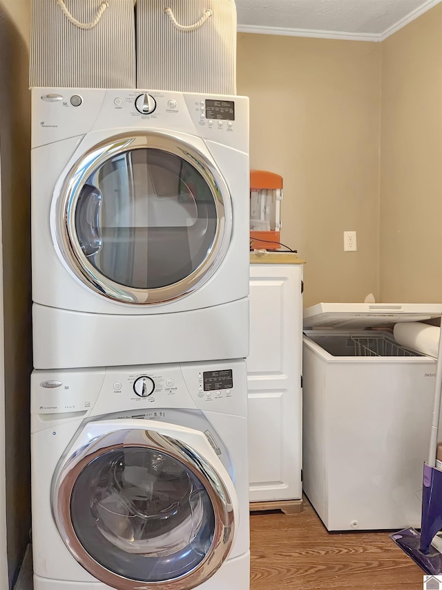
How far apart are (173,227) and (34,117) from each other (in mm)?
506

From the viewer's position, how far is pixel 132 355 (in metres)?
1.42

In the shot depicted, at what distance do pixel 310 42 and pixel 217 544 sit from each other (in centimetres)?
250

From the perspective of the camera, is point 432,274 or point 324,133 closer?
point 432,274

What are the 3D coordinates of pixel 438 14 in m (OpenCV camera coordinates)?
(1.01, -1.30, 2.16)

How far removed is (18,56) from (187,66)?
0.60 meters

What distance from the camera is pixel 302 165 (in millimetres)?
2625

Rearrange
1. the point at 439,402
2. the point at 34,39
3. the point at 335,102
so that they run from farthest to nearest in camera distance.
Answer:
1. the point at 335,102
2. the point at 439,402
3. the point at 34,39

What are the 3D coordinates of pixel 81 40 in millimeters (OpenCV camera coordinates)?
(-427, -776, 1418)

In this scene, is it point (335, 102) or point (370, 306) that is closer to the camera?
point (370, 306)

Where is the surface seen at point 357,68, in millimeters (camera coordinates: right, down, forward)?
(770, -1280, 2625)

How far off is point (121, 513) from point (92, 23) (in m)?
1.51

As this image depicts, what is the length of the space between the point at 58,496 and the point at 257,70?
7.49 feet

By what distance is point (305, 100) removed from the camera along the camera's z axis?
2.61 meters

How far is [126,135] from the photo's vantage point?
1.36m

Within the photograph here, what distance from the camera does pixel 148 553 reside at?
1.42 metres

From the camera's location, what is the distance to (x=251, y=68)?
2.54 meters

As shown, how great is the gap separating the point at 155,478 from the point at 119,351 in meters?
0.42

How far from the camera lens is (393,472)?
1.95 metres

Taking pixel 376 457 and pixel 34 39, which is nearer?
pixel 34 39

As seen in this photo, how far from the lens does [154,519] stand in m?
1.46

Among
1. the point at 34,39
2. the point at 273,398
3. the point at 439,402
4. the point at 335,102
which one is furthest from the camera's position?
the point at 335,102

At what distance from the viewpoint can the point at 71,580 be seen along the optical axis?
4.58 ft
